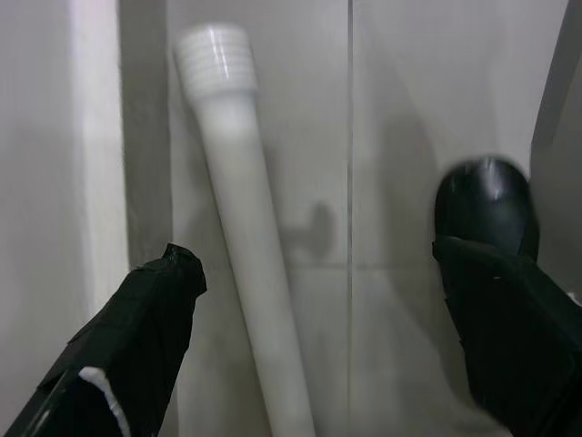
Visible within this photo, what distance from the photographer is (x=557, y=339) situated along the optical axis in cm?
6.1

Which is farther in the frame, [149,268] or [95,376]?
[149,268]

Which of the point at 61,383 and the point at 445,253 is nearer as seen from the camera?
the point at 61,383

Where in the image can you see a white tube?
(245, 246)

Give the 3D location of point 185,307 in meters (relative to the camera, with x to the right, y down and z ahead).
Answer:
(-0.027, 0.022, 0.089)

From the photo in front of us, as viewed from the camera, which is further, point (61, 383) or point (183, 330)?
point (183, 330)

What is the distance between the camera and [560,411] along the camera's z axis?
0.209ft

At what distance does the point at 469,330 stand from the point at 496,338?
0.035 ft

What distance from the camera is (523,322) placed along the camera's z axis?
0.067 meters

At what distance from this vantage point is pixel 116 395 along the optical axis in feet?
0.198

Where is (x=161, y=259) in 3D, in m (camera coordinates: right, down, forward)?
(-0.033, 0.011, 0.090)

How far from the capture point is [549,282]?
2.78 inches

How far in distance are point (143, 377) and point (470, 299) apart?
0.233 ft

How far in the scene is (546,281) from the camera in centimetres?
7.1

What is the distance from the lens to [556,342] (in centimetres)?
6.1

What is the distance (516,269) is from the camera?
0.074 metres

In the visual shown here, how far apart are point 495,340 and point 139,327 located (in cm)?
7.0

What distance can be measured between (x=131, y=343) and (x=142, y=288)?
0.53 inches
